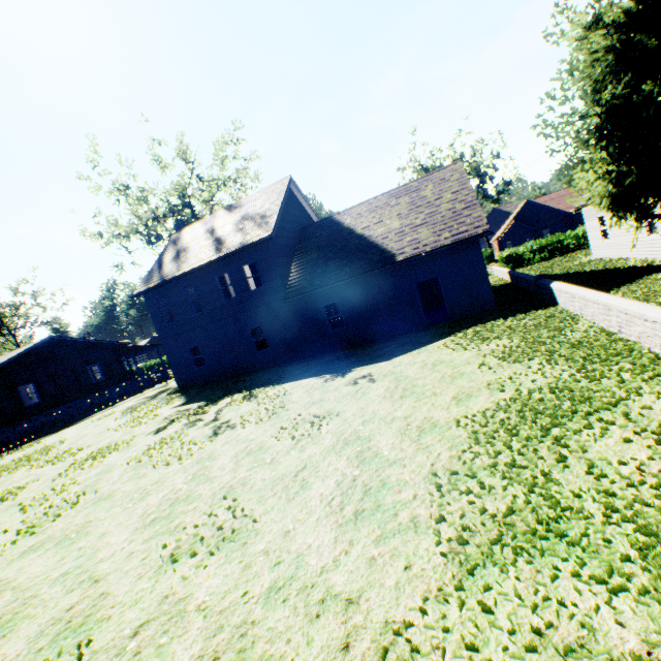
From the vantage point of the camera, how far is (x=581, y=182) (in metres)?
8.21

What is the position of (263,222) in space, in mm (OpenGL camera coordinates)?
(-3852, 6240, -19109)

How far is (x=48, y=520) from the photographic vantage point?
7.46 meters

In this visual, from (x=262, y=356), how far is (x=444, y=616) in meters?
17.7

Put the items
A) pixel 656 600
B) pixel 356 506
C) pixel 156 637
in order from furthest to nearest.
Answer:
pixel 356 506, pixel 156 637, pixel 656 600

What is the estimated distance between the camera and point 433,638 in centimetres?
264

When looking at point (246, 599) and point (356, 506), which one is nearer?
point (246, 599)

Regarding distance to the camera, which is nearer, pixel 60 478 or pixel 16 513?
pixel 16 513

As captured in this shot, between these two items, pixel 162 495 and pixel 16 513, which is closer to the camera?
pixel 162 495

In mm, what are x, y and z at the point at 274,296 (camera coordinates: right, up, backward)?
(-3177, 1895, -18656)

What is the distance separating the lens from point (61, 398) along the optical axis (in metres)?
26.6

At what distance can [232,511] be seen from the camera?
5352 mm

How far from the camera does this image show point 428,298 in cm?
2314

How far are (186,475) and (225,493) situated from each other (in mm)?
1945

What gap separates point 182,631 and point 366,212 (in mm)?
19726

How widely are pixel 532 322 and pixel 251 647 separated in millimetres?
11193

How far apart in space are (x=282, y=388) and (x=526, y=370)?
853 cm

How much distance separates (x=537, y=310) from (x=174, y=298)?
19.9 meters

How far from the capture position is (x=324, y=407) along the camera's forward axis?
9.09 metres

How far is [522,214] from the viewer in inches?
2067

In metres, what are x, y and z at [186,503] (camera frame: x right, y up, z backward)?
(-2.70, -3.24, -6.18)

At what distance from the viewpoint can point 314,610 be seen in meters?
3.21

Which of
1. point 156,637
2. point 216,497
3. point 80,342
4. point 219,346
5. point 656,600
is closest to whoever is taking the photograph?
point 656,600
